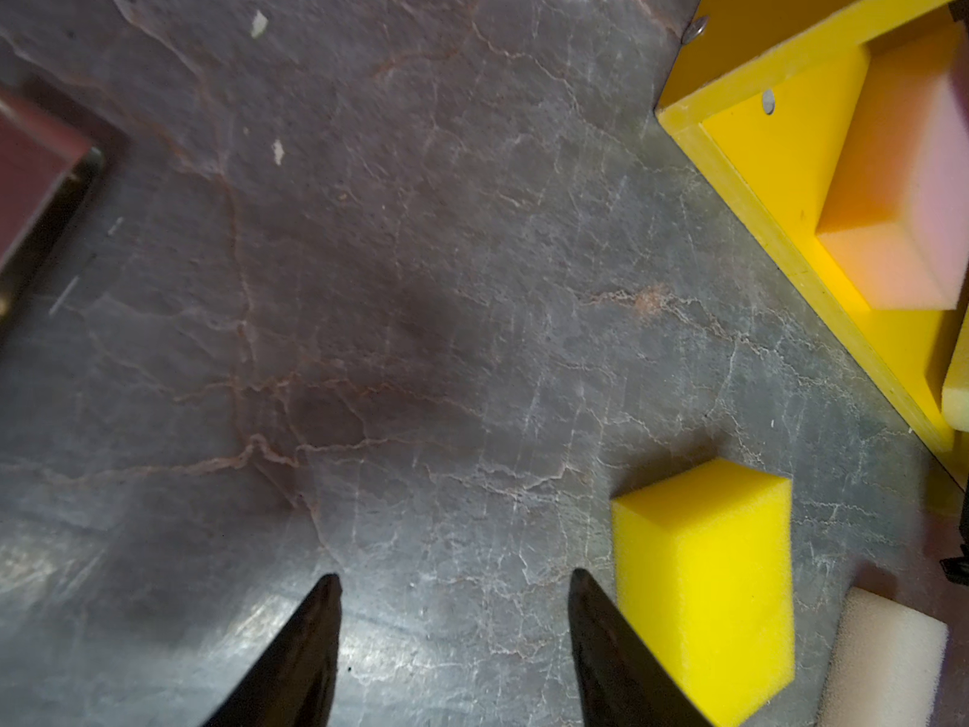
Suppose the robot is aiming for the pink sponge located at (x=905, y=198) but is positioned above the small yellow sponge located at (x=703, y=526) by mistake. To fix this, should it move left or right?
Right.
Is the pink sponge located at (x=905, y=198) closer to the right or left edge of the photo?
Right.
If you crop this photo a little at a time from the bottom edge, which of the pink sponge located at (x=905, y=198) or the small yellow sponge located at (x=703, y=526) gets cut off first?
The small yellow sponge.
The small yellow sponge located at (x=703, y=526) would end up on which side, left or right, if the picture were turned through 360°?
Right.
